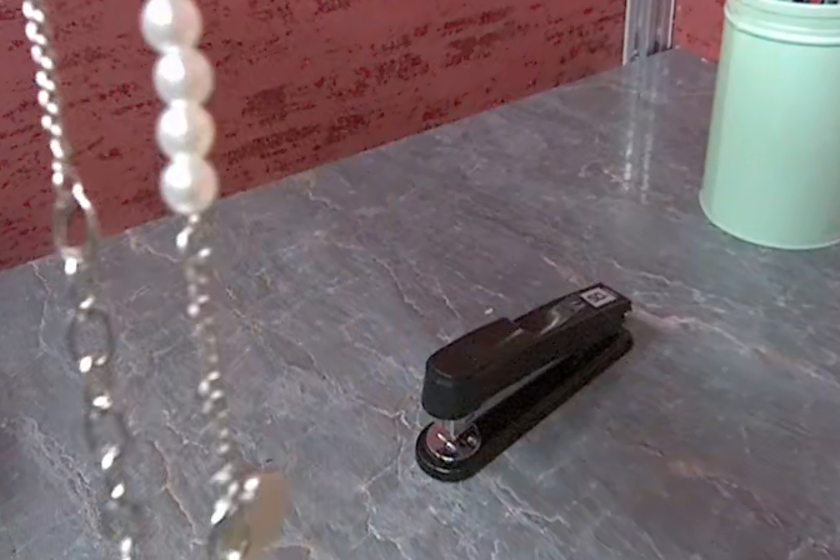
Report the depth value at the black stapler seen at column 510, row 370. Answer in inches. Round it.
Roughly 17 inches
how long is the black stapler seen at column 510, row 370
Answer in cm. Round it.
Roughly 14 centimeters
